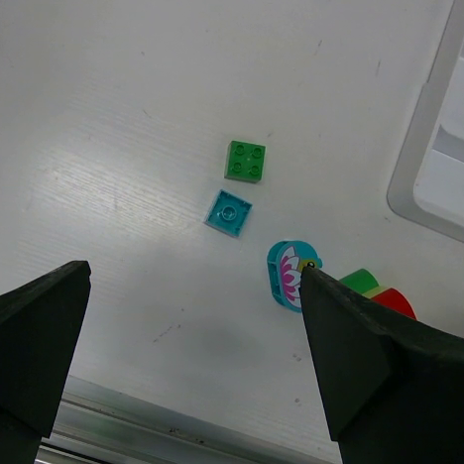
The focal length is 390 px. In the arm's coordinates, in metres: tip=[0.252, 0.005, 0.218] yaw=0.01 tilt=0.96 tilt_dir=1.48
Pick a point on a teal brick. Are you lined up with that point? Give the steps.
Teal brick: at (229, 212)
Spot straight below the gripper: (170, 264)
Error right in the image: about 0.050 m
Error up in the image: about 0.046 m
Image right, in the arm's axes = (cos(yaw), sin(yaw)) = (cos(0.01), sin(0.01)) = (1.000, 0.010)
Image up, in the arm's axes = (-sin(yaw), cos(yaw)) = (-0.010, 1.000)
Move = error right * image right + error up * image up = 0.050 * (1.000, 0.010) + 0.046 * (-0.010, 1.000) = (0.050, 0.046) m
Target = tip + move = (0.252, 0.005) + (0.050, 0.046) = (0.302, 0.051) m
Distance to move = sqrt(0.050^2 + 0.046^2) = 0.068 m
Lined up (within 0.02 m)? 0.068 >= 0.02, so no
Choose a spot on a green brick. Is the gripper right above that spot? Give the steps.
Green brick: at (246, 160)
Spot straight below the gripper: (170, 264)
Error right in the image: about 0.065 m
Error up in the image: about 0.093 m
Image right, in the arm's axes = (cos(yaw), sin(yaw)) = (cos(0.01), sin(0.01)) = (1.000, 0.010)
Image up, in the arm's axes = (-sin(yaw), cos(yaw)) = (-0.010, 1.000)
Move = error right * image right + error up * image up = 0.065 * (1.000, 0.010) + 0.093 * (-0.010, 1.000) = (0.064, 0.094) m
Target = tip + move = (0.252, 0.005) + (0.064, 0.094) = (0.316, 0.099) m
Distance to move = sqrt(0.064^2 + 0.094^2) = 0.114 m
Lined up (within 0.02 m)? 0.114 >= 0.02, so no
